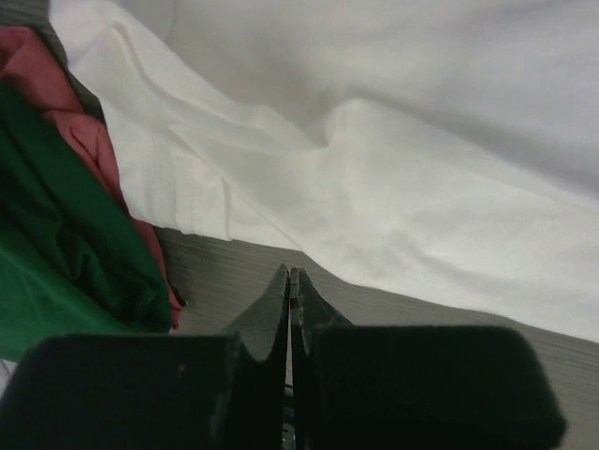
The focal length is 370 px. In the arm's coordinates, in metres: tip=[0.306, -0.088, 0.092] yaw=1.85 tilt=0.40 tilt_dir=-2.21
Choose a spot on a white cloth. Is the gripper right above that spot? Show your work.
White cloth: pixel (404, 141)
Spot straight below the gripper: (322, 198)
Offset right in the picture: about 0.039 m
Offset up in the picture: about 0.037 m
Picture right, in the arm's axes = (cos(yaw), sin(yaw)) = (cos(1.85), sin(1.85)) = (-0.276, 0.961)
Picture up, in the arm's axes = (-sin(yaw), cos(yaw)) = (-0.961, -0.276)
Move = offset right * picture right + offset up * picture up = 0.039 * (-0.276, 0.961) + 0.037 * (-0.961, -0.276) = (-0.046, 0.027) m
New position = tip + move = (0.306, -0.088) + (-0.046, 0.027) = (0.260, -0.061) m
Length of the move = sqrt((-0.046)^2 + 0.027^2) = 0.053 m
Lined up (within 0.02 m)? 0.053 >= 0.02, so no
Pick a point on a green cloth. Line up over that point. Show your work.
Green cloth: pixel (80, 272)
Spot straight below the gripper: (322, 198)
Offset right in the picture: about -0.132 m
Offset up in the picture: about -0.040 m
Picture right, in the arm's axes = (cos(yaw), sin(yaw)) = (cos(1.85), sin(1.85)) = (-0.276, 0.961)
Picture up, in the arm's axes = (-sin(yaw), cos(yaw)) = (-0.961, -0.276)
Move = offset right * picture right + offset up * picture up = -0.132 * (-0.276, 0.961) + (-0.040) * (-0.961, -0.276) = (0.075, -0.116) m
New position = tip + move = (0.306, -0.088) + (0.075, -0.116) = (0.381, -0.204) m
Length of the move = sqrt(0.075^2 + (-0.116)^2) = 0.138 m
Lined up already (within 0.02 m)? 0.138 >= 0.02, so no
